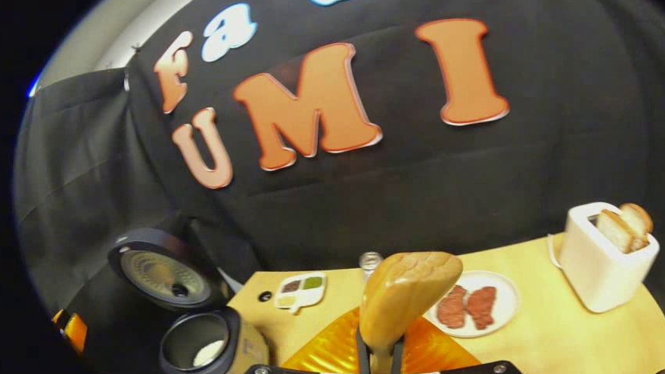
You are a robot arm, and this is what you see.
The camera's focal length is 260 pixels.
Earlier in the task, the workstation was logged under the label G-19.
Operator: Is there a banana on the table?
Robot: No, none is visible.
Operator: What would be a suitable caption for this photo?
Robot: A gripper holds a wooden-looking utensil over a table set with food and kitchen appliances.
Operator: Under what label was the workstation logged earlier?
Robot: G-19
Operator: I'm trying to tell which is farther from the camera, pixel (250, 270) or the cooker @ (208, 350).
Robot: pixel (250, 270)
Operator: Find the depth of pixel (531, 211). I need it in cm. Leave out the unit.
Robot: 51.7
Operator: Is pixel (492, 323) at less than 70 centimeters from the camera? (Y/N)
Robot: Y
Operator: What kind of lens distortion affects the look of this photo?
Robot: It has a wide, fisheye-like distortion with curved, dark edges.
